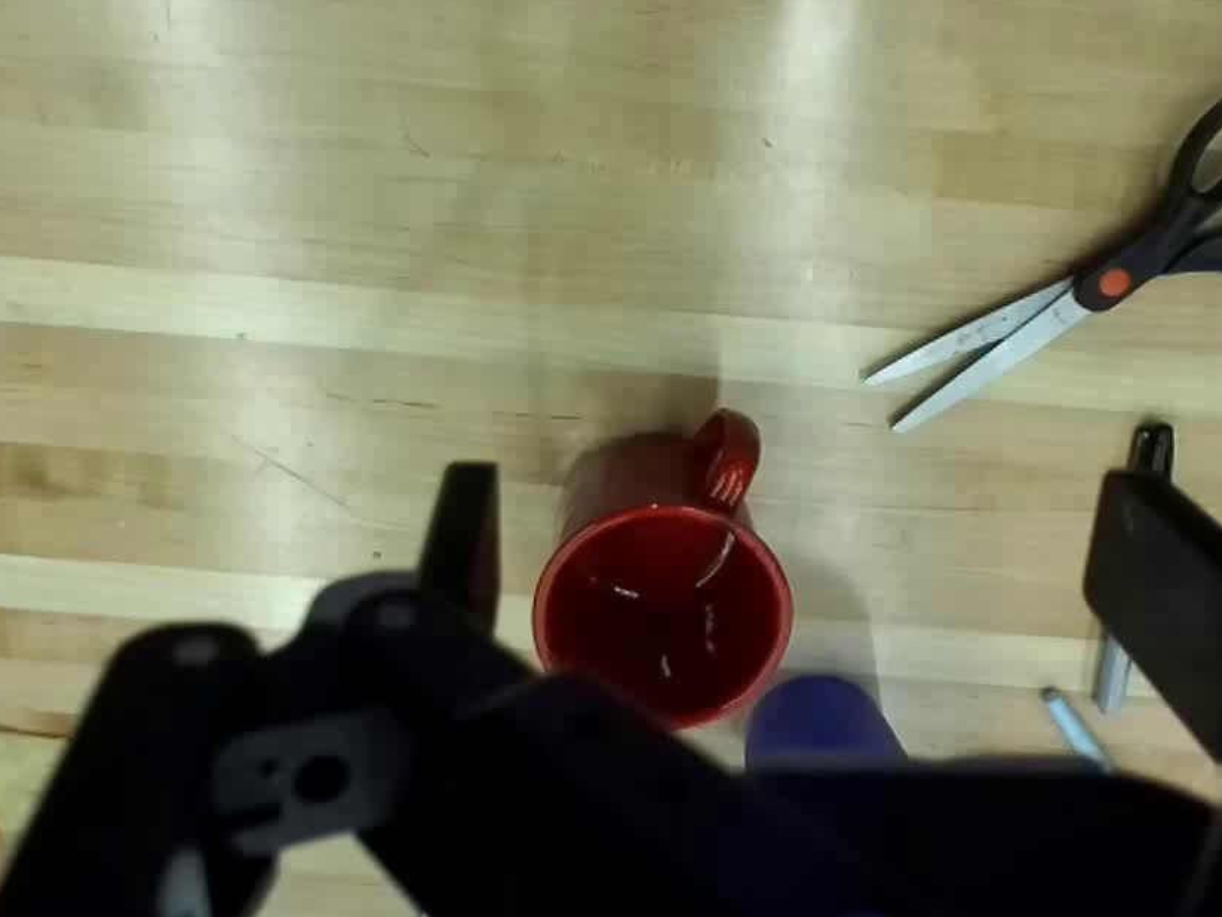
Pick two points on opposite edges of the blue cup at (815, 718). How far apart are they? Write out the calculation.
Physical span ≈ 5.8 cm
Edge pixels: (746, 721), (883, 717)
Span in pixels = √((883 − 746)² + (721 − 717)²) = 137 px
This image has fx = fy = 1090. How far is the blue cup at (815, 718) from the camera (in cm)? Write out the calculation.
Distance = focal length × physical span ÷ span in pixels = 1090 × 5.8 ÷ 137 = 46.1 cm
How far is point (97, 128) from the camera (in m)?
0.41
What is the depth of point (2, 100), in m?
0.41
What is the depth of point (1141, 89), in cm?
40.2
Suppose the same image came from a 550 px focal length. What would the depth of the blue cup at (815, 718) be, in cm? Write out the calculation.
Distance = focal length × physical span ÷ span in pixels = 550 × 5.8 ÷ 137 = 23.3 cm
